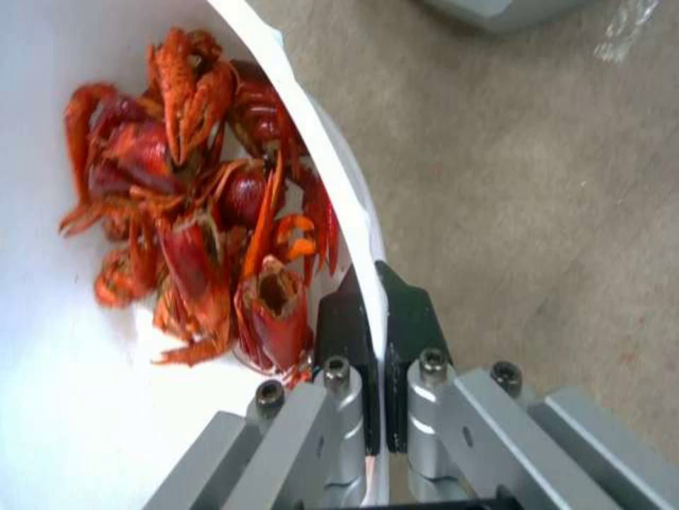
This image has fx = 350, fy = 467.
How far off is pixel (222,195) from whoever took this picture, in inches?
About 6.3 inches.

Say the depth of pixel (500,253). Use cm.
About 64.8 centimetres.

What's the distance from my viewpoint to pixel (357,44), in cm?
It's about 71.6 centimetres away.

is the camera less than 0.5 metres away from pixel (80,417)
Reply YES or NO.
YES

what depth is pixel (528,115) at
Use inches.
It's 24.0 inches away.

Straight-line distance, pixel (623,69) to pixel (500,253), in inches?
Somewhere around 11.4 inches.

